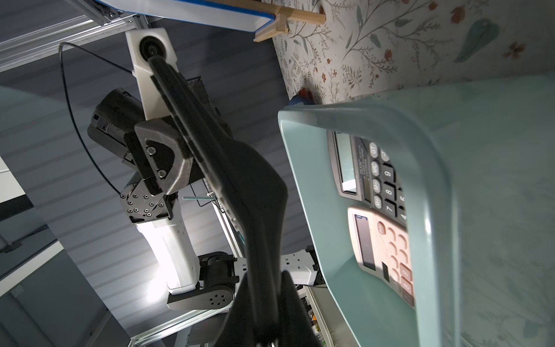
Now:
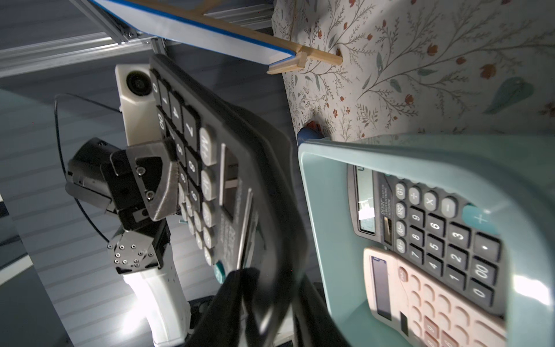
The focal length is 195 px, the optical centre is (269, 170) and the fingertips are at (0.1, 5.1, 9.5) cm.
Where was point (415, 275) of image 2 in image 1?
[390, 227]
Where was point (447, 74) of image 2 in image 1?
[421, 22]
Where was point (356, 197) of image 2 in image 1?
[337, 160]
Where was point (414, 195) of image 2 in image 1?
[382, 152]
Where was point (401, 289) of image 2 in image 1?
[381, 241]
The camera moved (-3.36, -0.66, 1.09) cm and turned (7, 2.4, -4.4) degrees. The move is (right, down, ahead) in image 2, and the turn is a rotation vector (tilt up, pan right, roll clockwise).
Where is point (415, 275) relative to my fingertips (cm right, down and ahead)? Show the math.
Match in image 1: (390, 227)
Lens distortion: small
Without the rotation = (390, 227) rotated by (-7, -2.4, 4.4) degrees = (379, 261)
Shift in x = 379 - 415 = -36 px
Pixels from centre = 379 - 269 = 110 px
Depth = (focal length · move right - pixels from centre · move ahead) / shift = (195 · (-3.36) - 110 · 1.09) / (-36) = (-655.2 - 119.9) / (-36) = -775.1 / (-36) = 21.5 cm
Right of the camera ≈ 16.2 cm
Down from the camera ≈ 10.8 cm
From the fingertips = (right, down, depth) - fingertips = (16.2, 10.8, 21.5) - (0.1, 5.1, 9.5) = (16.1, 5.7, 12.0) cm
If I closed now, would that point be between the fingertips? no
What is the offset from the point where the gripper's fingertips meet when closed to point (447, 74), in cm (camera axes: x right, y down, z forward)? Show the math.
Match in image 1: (421, 22)
Lens distortion: small
Without the rotation = (421, 22) rotated by (-7, -2.4, 4.4) degrees = (407, 70)
Shift in x = 407 - 447 = -40 px
Pixels from centre = 407 - 269 = 138 px
Depth = (focal length · move right - pixels from centre · move ahead) / shift = (195 · (-3.36) - 138 · 1.09) / (-40) = (-655.2 - 150.42) / (-40) = -805.62 / (-40) = 20.1 cm
Right of the camera ≈ 18.5 cm
Down from the camera ≈ -9.2 cm
From the fingertips = (right, down, depth) - fingertips = (18.5, -9.2, 20.1) - (0.1, 5.1, 9.5) = (18.4, -14.3, 10.6) cm
If I closed now, would that point be between the fingertips? no
